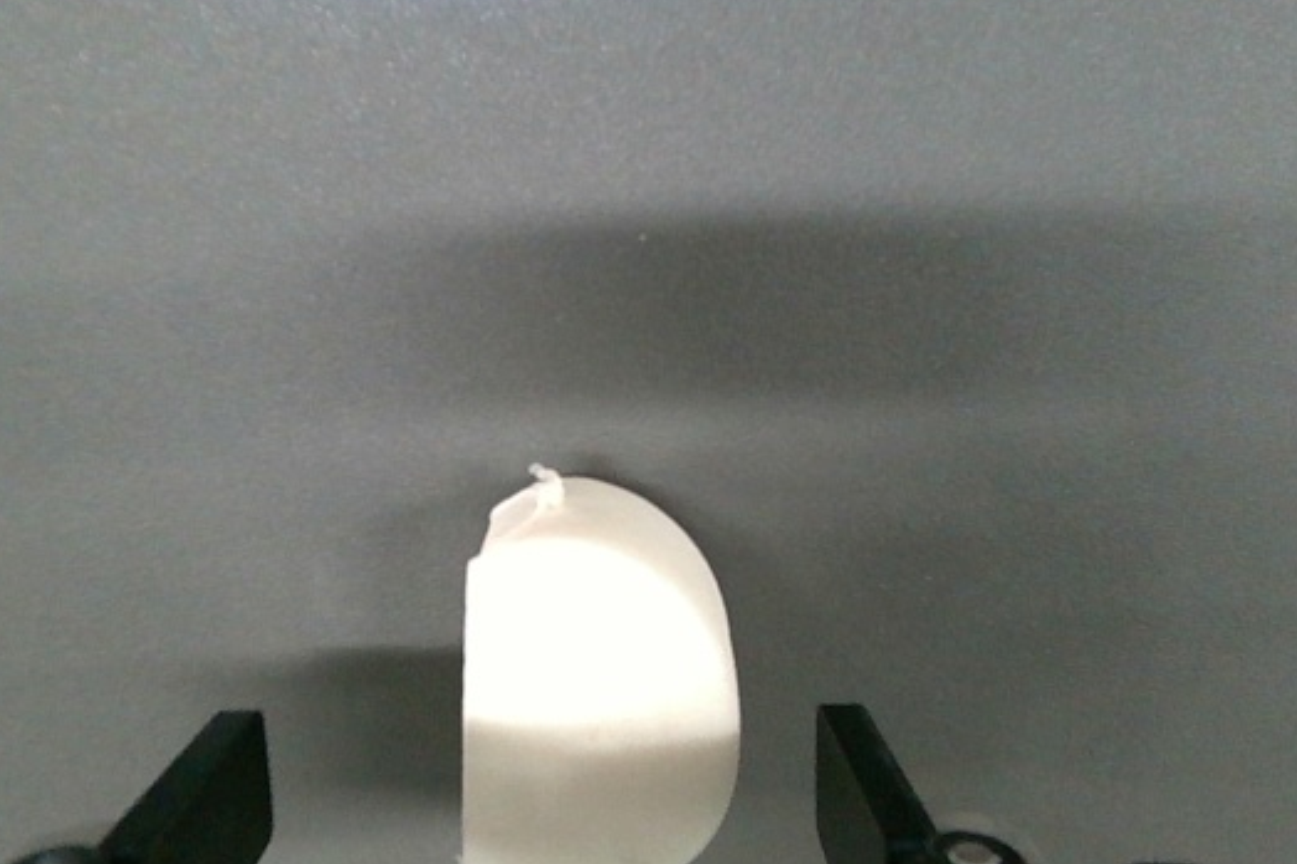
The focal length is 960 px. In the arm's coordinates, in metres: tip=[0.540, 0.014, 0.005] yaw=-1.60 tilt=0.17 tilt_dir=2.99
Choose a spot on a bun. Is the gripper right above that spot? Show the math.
Bun: at (600, 714)
Spot straight below the gripper: (546, 771)
Offset right in the image ~ 0.010 m
Offset up in the image ~ 0.026 m
Image right, in the arm's axes = (cos(yaw), sin(yaw)) = (cos(-1.60), sin(-1.60)) = (-0.029, -1.000)
Image up, in the arm's axes = (-sin(yaw), cos(yaw)) = (1.000, -0.029)
Move = offset right * image right + offset up * image up = 0.010 * (-0.029, -1.000) + 0.026 * (1.000, -0.029) = (0.026, -0.011) m
Target = tip + move = (0.540, 0.014) + (0.026, -0.011) = (0.566, 0.003) m
Length of the move = sqrt(0.026**2 + (-0.011)**2) = 0.028 m
Lined up (within 0.02 m)? 0.028 >= 0.02, so no
